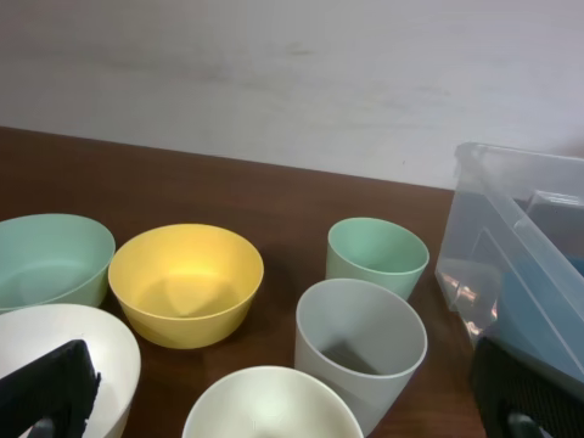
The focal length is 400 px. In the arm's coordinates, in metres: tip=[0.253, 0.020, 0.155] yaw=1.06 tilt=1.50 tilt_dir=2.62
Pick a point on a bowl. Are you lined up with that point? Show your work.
Bowl: at (186, 269)
Going straight down, the gripper lands: below the image
Error right in the image ≈ -0.075 m
Error up in the image ≈ 0.231 m
Image right, in the arm's axes = (cos(yaw), sin(yaw)) = (cos(1.06), sin(1.06)) = (0.489, 0.872)
Image up, in the arm's axes = (-sin(yaw), cos(yaw)) = (-0.872, 0.489)
Move = error right * image right + error up * image up = -0.075 * (0.489, 0.872) + 0.231 * (-0.872, 0.489) = (-0.238, 0.048) m
New position = tip + move = (0.253, 0.020) + (-0.238, 0.048) = (0.015, 0.068) m
Length of the move = sqrt((-0.238)^2 + 0.048^2) = 0.243 m
Lined up (within 0.02 m)? 0.243 >= 0.02, so no
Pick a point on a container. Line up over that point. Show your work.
Container: at (551, 212)
Going straight down, the gripper lands: below the image
Error right in the image ≈ 0.278 m
Error up in the image ≈ 0.281 m
Image right, in the arm's axes = (cos(yaw), sin(yaw)) = (cos(1.06), sin(1.06)) = (0.489, 0.872)
Image up, in the arm's axes = (-sin(yaw), cos(yaw)) = (-0.872, 0.489)
Move = error right * image right + error up * image up = 0.278 * (0.489, 0.872) + 0.281 * (-0.872, 0.489) = (-0.109, 0.380) m
New position = tip + move = (0.253, 0.020) + (-0.109, 0.380) = (0.144, 0.400) m
Length of the move = sqrt((-0.109)^2 + 0.380^2) = 0.395 m
Lined up to begin with (within 0.02 m)? 0.395 >= 0.02, so no
